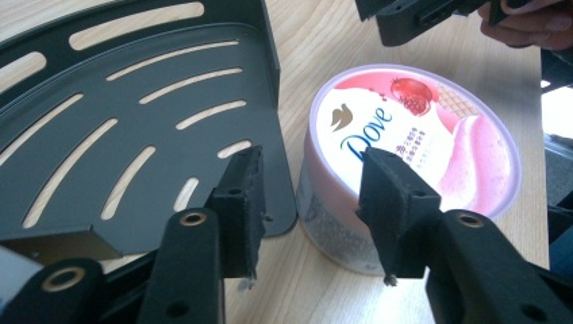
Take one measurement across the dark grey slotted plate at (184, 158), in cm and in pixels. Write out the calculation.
Physical size: about 17.8 cm
Edge pixels: (6, 160), (278, 125)
Size in pixels = sqrt((278 - 6)^2 + (160 - 125)^2) = 274 px
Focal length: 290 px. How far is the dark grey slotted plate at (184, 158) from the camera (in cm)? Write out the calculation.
Depth = focal length * physical size / size in pixels = 290 * 17.8 / 274 = 18.8 cm
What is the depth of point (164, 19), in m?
0.287
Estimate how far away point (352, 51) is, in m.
0.285
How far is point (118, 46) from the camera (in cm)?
25.3
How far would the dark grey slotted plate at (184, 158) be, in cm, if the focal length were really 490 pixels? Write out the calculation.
Depth = focal length * physical size / size in pixels = 490 * 17.8 / 274 = 31.8 cm
